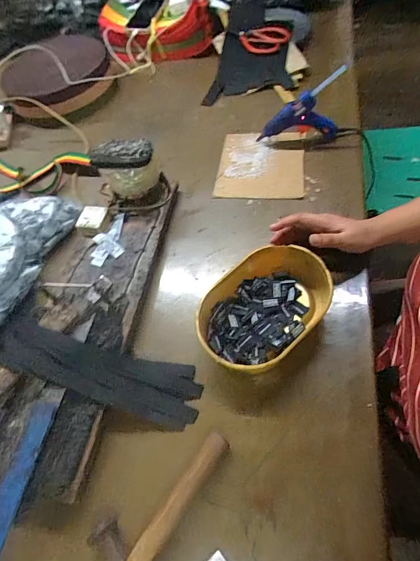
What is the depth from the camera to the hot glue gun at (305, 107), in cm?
60.6
